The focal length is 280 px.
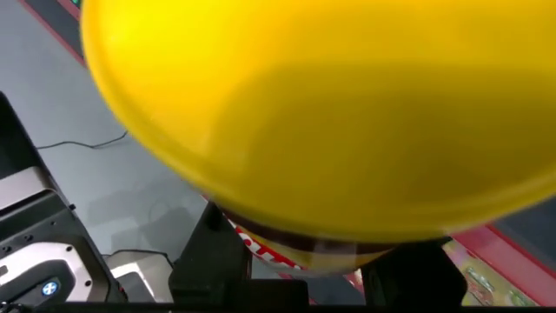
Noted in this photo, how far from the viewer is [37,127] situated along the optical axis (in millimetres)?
1349

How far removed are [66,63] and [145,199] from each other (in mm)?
947

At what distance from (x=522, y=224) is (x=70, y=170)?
153.9 centimetres

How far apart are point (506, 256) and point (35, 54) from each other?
2.11 m

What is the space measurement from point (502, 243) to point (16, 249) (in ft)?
2.17

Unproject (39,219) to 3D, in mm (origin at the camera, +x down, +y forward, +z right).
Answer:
(101, 464, -388)

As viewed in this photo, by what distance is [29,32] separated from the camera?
5.290 ft

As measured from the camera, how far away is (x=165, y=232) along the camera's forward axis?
3.848ft

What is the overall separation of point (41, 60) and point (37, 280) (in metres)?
1.58

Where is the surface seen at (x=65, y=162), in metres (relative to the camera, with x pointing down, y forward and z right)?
(0.021, 1.295, -0.966)

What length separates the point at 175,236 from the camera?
3.813 feet

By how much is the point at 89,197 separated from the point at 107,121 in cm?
39.1

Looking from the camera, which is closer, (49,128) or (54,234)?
(54,234)

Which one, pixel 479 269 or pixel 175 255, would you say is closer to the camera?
pixel 479 269

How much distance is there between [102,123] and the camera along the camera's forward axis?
1.39 meters

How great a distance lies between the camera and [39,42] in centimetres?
158.9

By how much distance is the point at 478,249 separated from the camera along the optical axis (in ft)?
1.04

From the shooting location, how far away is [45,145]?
4.323ft

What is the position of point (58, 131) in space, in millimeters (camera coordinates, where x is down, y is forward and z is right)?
(-123, 1355, -1044)

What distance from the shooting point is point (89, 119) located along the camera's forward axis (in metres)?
1.40
